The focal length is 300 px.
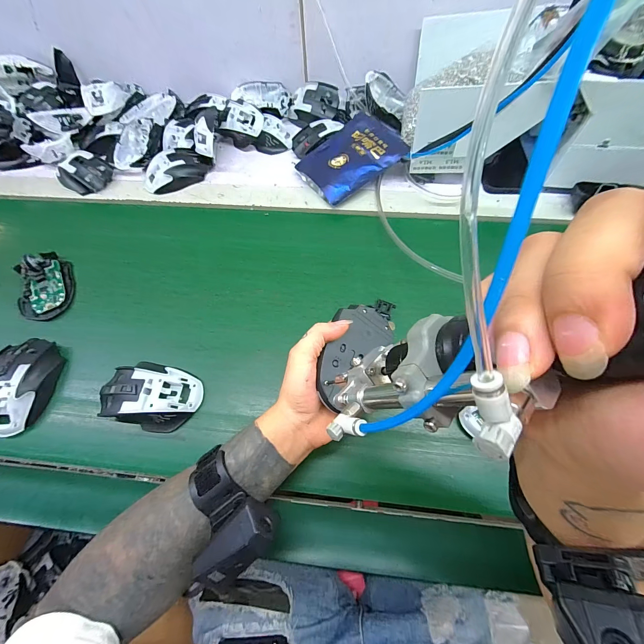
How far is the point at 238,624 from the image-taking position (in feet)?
1.144

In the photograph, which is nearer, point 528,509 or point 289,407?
point 528,509

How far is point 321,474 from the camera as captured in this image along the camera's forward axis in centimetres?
33.1

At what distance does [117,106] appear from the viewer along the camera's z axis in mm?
583

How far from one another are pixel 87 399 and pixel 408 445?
39.4 cm

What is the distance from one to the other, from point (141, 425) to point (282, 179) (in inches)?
17.14

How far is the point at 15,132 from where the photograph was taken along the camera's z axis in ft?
1.860

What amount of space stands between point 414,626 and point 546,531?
0.983ft

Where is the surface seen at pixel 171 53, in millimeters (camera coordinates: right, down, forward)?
(-290, -517, 588)

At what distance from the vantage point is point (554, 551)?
158 millimetres

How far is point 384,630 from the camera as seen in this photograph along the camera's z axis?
0.356 m

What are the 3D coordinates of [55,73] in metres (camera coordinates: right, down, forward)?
(-0.533, -0.497, 0.609)

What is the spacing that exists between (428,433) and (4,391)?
492mm

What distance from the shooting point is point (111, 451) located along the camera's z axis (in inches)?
13.86

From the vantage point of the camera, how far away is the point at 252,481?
0.264 m

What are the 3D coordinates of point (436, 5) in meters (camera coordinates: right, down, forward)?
(0.180, -0.498, 0.480)

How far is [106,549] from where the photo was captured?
23.9 cm

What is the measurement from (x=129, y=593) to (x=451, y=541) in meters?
0.279

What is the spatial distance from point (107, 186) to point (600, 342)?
692 mm

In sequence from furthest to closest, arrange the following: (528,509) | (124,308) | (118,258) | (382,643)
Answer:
1. (118,258)
2. (124,308)
3. (382,643)
4. (528,509)

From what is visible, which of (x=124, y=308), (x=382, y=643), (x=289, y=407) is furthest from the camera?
(x=124, y=308)

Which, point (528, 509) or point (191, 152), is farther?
point (191, 152)

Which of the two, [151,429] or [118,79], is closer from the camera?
[151,429]
